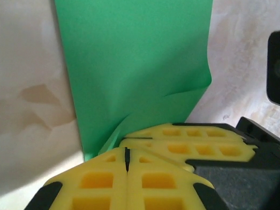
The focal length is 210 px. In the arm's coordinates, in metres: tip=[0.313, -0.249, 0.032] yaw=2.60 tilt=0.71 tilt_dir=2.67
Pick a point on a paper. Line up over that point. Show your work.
Paper: pixel (129, 44)
Where the gripper would land: (107, 142)
Offset right in the image ≈ 0.014 m
Offset up in the image ≈ 0.047 m
Image right, in the arm's axes = (cos(yaw), sin(yaw)) = (cos(2.60), sin(2.60)) = (-0.857, 0.516)
Image up, in the arm's axes = (-sin(yaw), cos(yaw)) = (-0.516, -0.857)
Move = offset right · image right + offset up · image up = 0.014 · (-0.857, 0.516) + 0.047 · (-0.516, -0.857) = (-0.036, -0.033) m
Target = tip + move = (0.313, -0.249) + (-0.036, -0.033) = (0.277, -0.282) m
Distance to move = √((-0.036)² + (-0.033)²) = 0.049 m
Lined up before the move (within 0.02 m)? 0.049 ≥ 0.02, so no
